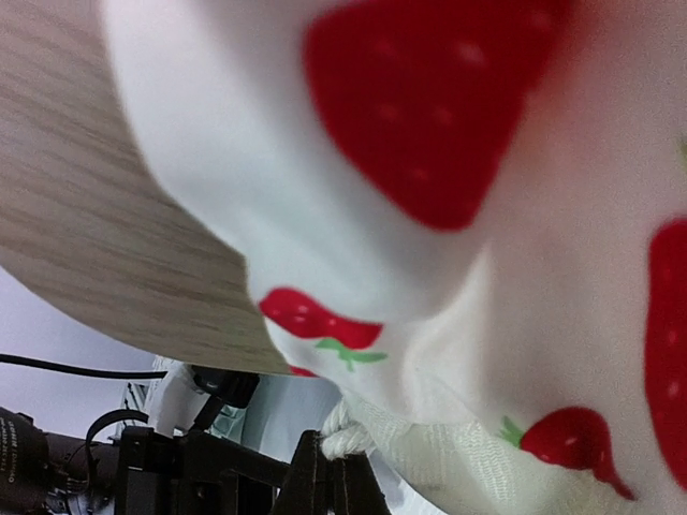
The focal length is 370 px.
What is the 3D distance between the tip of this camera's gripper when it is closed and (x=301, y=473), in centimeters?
2.4

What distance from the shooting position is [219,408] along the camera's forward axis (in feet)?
0.595

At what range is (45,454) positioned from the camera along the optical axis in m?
0.128

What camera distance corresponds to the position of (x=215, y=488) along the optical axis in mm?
119

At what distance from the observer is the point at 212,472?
120 millimetres

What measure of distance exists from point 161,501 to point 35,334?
0.401 meters

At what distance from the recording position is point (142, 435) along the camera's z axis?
0.124 metres

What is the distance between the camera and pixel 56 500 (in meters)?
0.120

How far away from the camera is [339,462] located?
0.074m

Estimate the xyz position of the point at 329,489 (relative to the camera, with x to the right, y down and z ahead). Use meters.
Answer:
(-0.001, 0.049, 0.068)

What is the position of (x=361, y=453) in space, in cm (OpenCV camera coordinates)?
(0.6, 4.5, 7.8)

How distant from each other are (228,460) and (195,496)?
2.0 centimetres

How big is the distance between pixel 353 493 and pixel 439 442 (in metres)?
0.022

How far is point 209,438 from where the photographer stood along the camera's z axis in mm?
128

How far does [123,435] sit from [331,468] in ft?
0.338

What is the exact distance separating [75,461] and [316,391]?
154 mm

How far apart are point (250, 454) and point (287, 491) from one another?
7.5 cm

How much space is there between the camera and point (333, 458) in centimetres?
7.6

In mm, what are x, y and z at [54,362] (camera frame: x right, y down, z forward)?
(-372, 137, 376)
